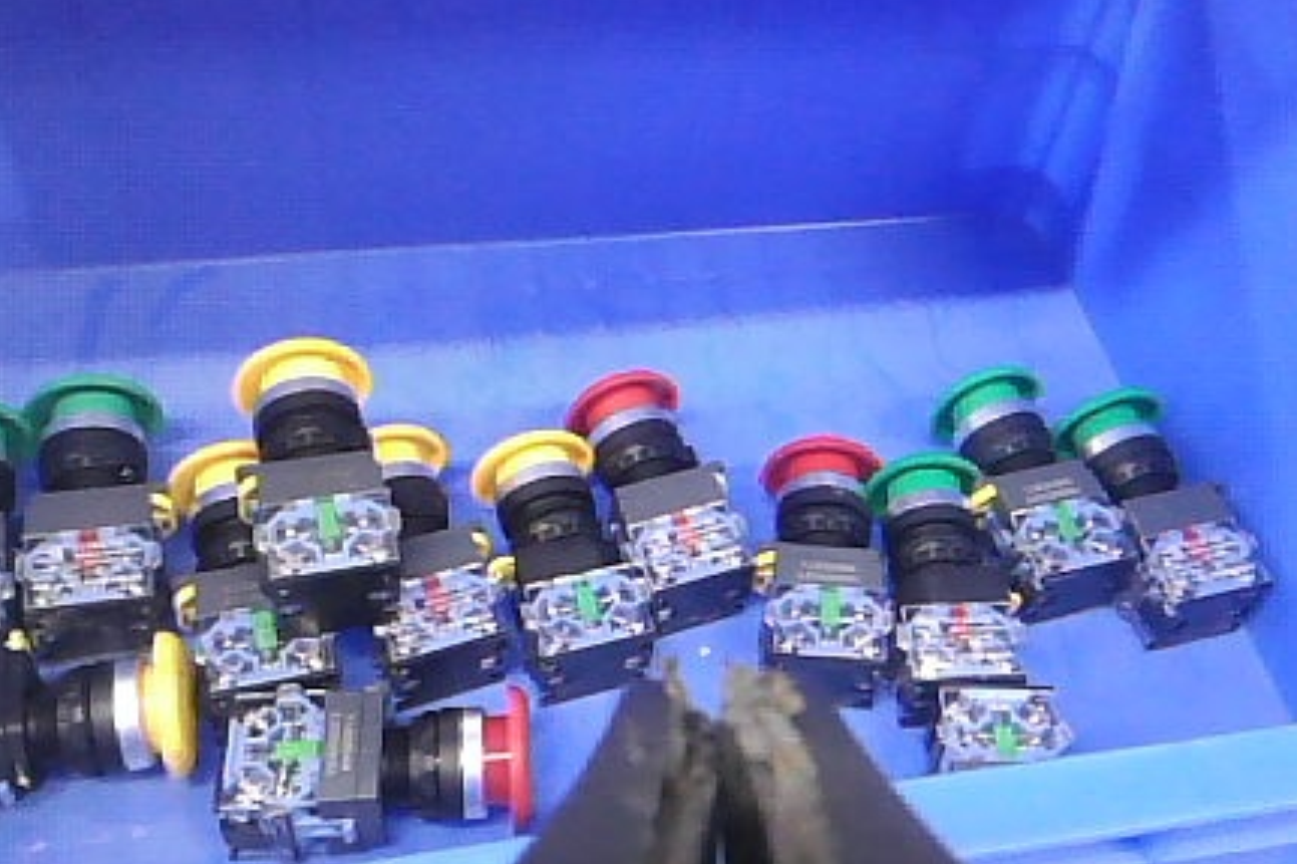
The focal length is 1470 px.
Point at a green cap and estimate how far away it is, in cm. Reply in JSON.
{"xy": [934, 468], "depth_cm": 45.2}
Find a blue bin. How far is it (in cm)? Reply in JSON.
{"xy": [814, 106], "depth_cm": 51.6}
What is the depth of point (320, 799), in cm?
36.4
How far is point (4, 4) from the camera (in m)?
0.424
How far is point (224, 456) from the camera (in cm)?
42.4
